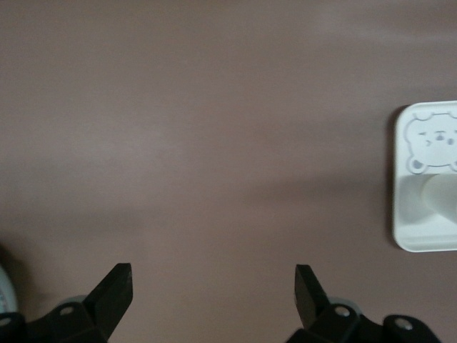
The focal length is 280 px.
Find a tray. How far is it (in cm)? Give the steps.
Position in the image: (406, 214)
Edges: (424, 102), (424, 251)
Size in the image = 251 - 102 = 149 px
Actual size ~ 22.3 cm
Depth = focal length * actual size / size in the image = 280 * 22.3 / 149 = 41.9 cm
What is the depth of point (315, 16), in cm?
38.8
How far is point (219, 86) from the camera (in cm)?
40.3
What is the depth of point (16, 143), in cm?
41.9
